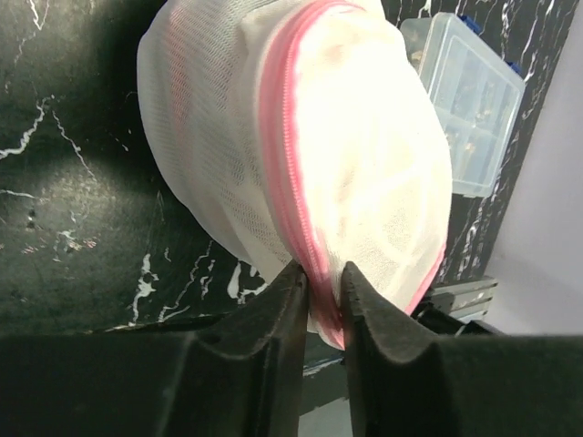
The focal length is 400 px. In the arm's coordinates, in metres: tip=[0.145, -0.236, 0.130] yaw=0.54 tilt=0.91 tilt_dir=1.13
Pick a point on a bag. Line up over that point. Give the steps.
Bag: at (294, 132)
Going straight down, the gripper lands at: (172, 195)
Gap right in the image ≈ -0.013 m (as if seen from straight overhead; perspective puts the point's pixel right of the landing spot)
Gap up in the image ≈ 0.054 m
Image right, in the arm's axes = (cos(yaw), sin(yaw)) = (cos(0.54), sin(0.54)) = (0.858, 0.514)
Image up, in the arm's axes = (-sin(yaw), cos(yaw)) = (-0.514, 0.858)
Move = gap right × image right + gap up × image up = -0.013 × (0.858, 0.514) + 0.054 × (-0.514, 0.858) = (-0.039, 0.040) m
New position = tip + move = (0.145, -0.236) + (-0.039, 0.040) = (0.106, -0.196) m
Distance to move = √((-0.039)² + 0.040²) = 0.056 m
Already lined up (within 0.02 m)? 0.056 ≥ 0.02, so no
